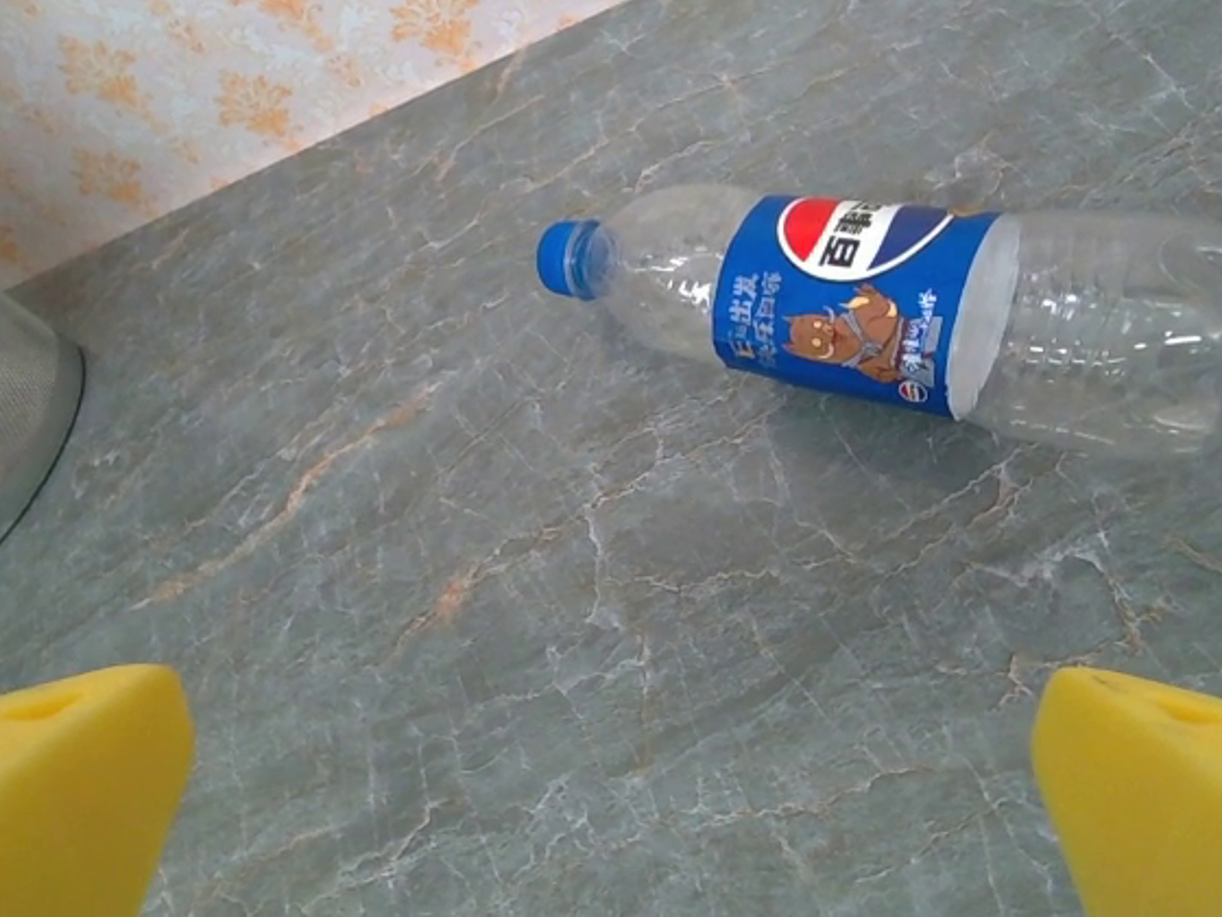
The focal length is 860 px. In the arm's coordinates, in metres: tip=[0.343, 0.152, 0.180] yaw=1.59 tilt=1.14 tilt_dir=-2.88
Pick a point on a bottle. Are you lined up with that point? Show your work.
Bottle: at (863, 306)
Going straight down, the gripper lands at: (914, 872)
Gap right in the image ≈ 0.024 m (as if seen from straight overhead; perspective puts the point's pixel left of the landing spot)
Gap up in the image ≈ 0.136 m
Image right, in the arm's axes = (cos(yaw), sin(yaw)) = (cos(1.59), sin(1.59)) = (-0.019, 1.000)
Image up, in the arm's axes = (-sin(yaw), cos(yaw)) = (-1.000, -0.019)
Move = gap right × image right + gap up × image up = 0.024 × (-0.019, 1.000) + 0.136 × (-1.000, -0.019) = (-0.136, 0.021) m
Goal = tip + move = (0.343, 0.152) + (-0.136, 0.021) = (0.207, 0.173) m
Distance to move = √((-0.136)² + 0.021²) = 0.138 m
Lined up (within 0.02 m)? 0.138 ≥ 0.02, so no
